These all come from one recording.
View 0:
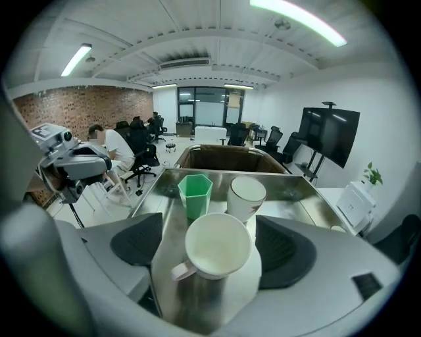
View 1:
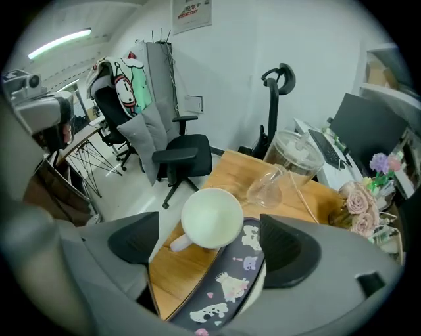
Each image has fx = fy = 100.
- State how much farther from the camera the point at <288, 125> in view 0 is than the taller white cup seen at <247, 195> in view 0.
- The point at <288, 125> in view 0 is 211 centimetres farther back.
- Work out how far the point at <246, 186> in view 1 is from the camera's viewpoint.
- The depth is 25 centimetres.
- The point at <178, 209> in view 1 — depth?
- It's roughly 95 centimetres from the lens.
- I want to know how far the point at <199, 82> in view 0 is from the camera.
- About 393 centimetres.
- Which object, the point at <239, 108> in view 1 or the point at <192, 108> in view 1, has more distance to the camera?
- The point at <192, 108> in view 1, it's more distant.
